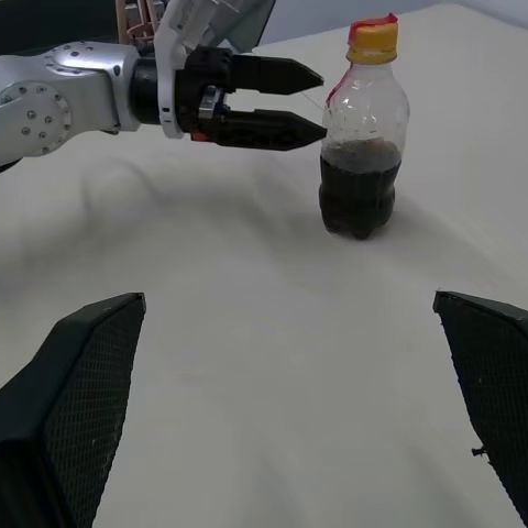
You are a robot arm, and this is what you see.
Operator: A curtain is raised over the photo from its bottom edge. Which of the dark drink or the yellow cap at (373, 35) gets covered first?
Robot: the dark drink
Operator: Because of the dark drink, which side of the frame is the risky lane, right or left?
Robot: right
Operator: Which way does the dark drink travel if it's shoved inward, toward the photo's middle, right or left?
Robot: left
